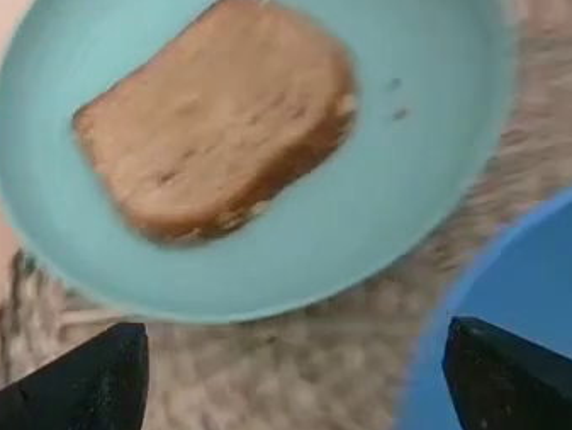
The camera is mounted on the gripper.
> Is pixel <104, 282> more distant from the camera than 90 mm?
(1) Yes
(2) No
(1) Yes
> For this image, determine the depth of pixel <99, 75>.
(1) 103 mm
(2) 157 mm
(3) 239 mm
(3) 239 mm
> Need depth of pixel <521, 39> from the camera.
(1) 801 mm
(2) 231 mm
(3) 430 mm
(2) 231 mm
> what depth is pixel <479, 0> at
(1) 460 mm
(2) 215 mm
(2) 215 mm
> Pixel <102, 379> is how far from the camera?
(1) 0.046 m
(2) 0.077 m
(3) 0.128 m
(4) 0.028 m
(2) 0.077 m
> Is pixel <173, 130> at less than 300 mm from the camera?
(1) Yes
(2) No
(1) Yes
